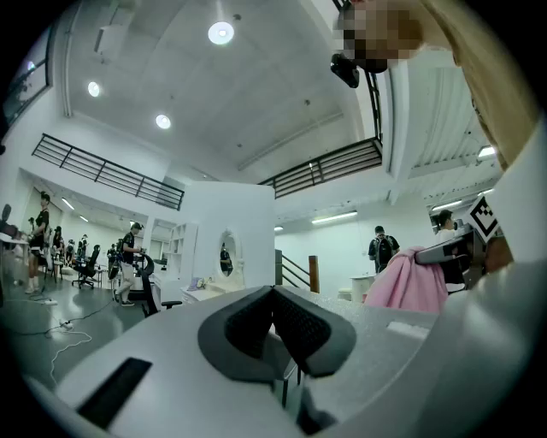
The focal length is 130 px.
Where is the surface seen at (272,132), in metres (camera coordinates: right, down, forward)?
(-0.060, -3.739, 4.839)

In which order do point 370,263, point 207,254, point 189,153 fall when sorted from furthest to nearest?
point 189,153 > point 370,263 > point 207,254

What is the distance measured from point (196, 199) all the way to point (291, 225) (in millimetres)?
3132

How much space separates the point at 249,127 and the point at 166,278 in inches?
223.23

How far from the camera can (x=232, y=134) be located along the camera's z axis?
15.706 ft

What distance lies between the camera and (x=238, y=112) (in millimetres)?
3877

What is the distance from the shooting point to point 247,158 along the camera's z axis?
6269mm

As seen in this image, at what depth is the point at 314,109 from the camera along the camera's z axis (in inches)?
148.64

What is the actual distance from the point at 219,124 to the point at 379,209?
20.895ft

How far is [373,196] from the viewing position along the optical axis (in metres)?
2.903

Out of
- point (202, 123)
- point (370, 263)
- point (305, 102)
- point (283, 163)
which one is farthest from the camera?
point (283, 163)

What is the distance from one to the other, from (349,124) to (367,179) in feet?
12.090

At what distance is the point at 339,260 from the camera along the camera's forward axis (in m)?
3.417

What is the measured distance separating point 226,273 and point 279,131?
5556 mm

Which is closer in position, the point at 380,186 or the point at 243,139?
the point at 380,186

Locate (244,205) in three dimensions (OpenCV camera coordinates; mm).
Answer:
(-411, -216, 1817)

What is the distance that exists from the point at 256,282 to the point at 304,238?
120.24 inches

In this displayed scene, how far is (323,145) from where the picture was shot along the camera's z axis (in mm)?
5241

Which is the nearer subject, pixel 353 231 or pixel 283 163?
pixel 353 231

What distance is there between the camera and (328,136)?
15.643 ft

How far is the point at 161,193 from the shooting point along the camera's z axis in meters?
3.798

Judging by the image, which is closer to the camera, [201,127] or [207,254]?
[207,254]

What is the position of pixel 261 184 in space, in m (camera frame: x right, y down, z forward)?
(-0.391, -1.225, 4.240)
